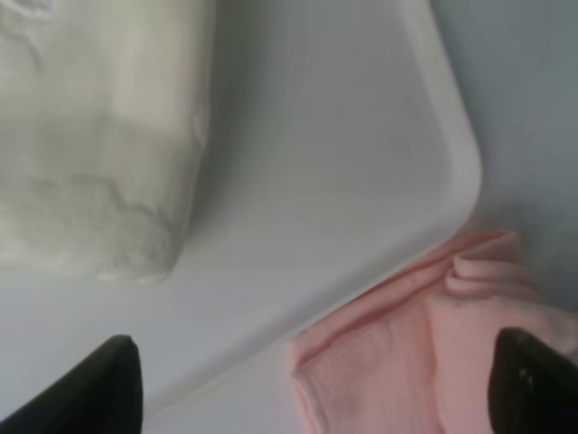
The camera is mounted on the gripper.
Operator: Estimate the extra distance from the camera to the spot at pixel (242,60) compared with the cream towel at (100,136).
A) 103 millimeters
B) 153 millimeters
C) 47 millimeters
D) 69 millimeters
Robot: D
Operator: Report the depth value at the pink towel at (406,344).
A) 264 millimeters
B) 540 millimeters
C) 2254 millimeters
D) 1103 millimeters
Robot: A
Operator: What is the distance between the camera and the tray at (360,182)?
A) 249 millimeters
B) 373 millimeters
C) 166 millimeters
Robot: A
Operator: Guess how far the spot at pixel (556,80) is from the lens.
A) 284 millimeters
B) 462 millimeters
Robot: A
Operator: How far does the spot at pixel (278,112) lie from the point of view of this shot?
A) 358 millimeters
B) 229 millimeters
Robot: B
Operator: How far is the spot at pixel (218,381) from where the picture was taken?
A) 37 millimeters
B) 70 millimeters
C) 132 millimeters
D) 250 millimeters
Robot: D
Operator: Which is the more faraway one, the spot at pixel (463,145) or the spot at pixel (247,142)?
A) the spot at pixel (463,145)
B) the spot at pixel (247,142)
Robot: A
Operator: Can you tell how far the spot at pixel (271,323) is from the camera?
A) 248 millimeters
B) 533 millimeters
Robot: A
